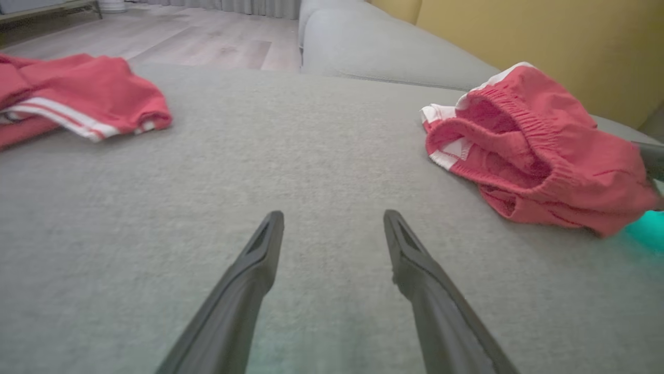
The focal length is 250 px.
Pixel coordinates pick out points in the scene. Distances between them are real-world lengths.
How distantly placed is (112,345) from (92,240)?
59 millimetres

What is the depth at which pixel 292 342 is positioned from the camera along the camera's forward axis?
11.1 cm

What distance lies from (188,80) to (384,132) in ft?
0.773

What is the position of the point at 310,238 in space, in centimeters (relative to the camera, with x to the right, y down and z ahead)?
(-1.3, 2.3, 14.7)

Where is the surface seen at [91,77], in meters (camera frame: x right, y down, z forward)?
(-0.178, -0.089, 0.178)

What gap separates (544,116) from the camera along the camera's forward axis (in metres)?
0.179

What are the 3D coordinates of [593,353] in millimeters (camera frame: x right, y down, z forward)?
(138, 82, 124)

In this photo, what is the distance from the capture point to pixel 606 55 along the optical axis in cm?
53.2

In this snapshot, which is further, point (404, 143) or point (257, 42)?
point (257, 42)

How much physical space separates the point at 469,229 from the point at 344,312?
102 mm

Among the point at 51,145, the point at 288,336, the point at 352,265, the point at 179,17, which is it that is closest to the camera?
the point at 288,336

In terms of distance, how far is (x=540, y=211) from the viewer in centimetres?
16.8

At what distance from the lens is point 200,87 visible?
27.5 cm

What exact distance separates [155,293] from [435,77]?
651 mm

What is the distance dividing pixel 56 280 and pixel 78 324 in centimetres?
2.9

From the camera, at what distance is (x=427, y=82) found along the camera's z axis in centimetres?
57.2

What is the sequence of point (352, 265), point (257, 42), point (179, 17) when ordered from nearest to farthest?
point (352, 265) → point (257, 42) → point (179, 17)

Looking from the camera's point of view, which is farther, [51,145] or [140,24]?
[140,24]

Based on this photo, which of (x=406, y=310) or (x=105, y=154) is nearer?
(x=406, y=310)

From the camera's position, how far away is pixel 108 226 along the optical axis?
5.35 inches

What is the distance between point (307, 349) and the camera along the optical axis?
110 millimetres

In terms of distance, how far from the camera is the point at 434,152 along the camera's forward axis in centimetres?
21.3

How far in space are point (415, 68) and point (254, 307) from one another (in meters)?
0.649
